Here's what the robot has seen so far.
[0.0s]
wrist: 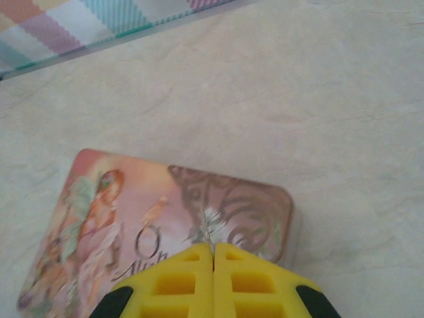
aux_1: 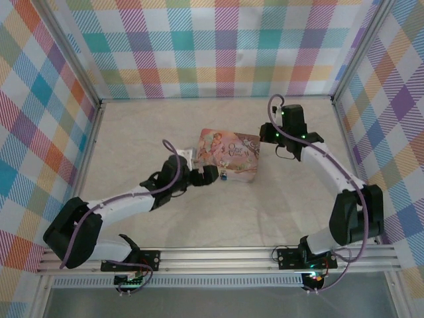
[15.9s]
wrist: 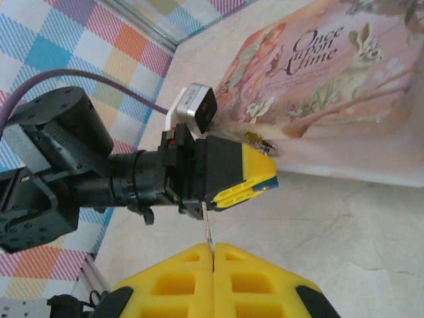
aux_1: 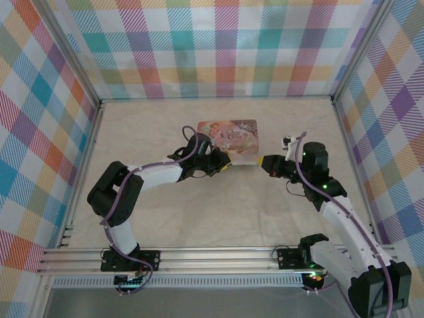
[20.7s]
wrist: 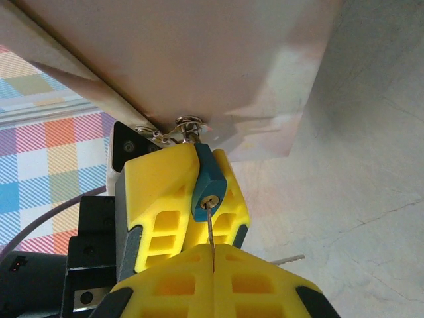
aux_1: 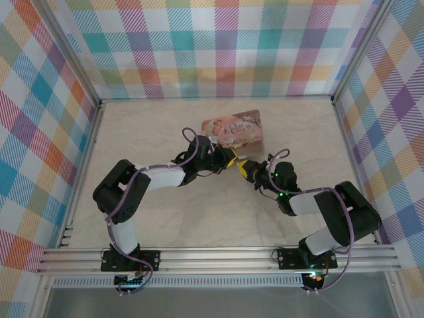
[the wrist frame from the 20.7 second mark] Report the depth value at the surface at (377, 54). 14.9 centimeters
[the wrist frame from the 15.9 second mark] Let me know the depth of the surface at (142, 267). 52.6 centimeters
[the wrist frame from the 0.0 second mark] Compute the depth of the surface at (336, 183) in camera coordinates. 25.0 centimeters
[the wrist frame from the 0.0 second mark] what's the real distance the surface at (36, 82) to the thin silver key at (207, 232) 57.5 centimeters
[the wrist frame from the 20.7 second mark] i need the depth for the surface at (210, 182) 9.7 centimeters
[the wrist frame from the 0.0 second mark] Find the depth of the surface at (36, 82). 56.8 centimeters
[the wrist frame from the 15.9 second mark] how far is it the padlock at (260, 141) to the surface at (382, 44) 11.9 centimeters
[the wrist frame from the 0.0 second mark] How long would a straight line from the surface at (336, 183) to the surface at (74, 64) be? 52.4 centimeters
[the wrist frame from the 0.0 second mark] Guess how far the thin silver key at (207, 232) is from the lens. 19.8 centimeters
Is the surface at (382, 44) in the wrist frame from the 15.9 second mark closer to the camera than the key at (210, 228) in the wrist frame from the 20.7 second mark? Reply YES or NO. NO
